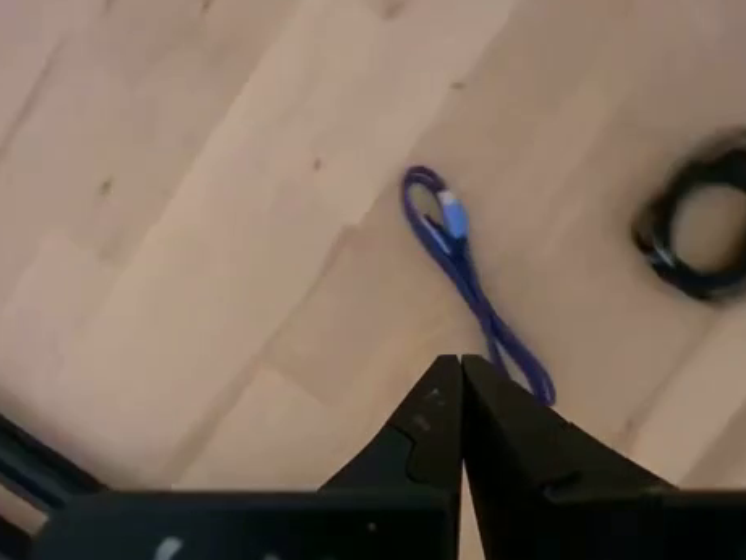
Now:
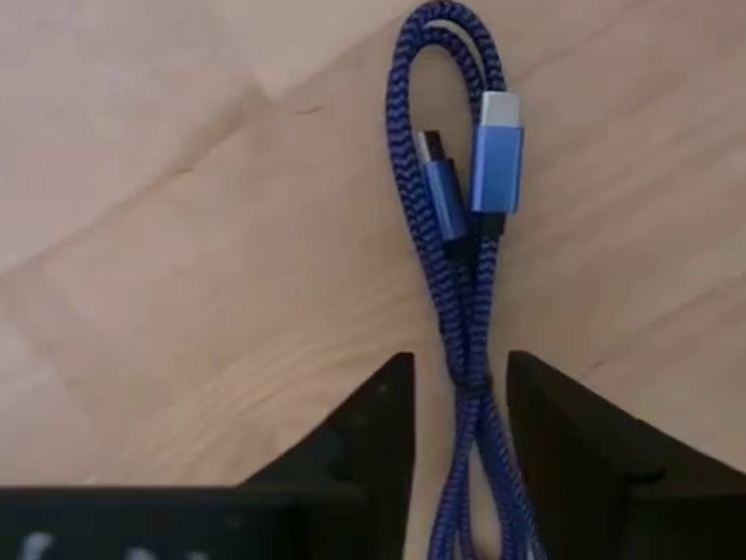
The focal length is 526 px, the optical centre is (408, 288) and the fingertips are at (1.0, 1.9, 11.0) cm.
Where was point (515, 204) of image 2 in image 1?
[469, 229]
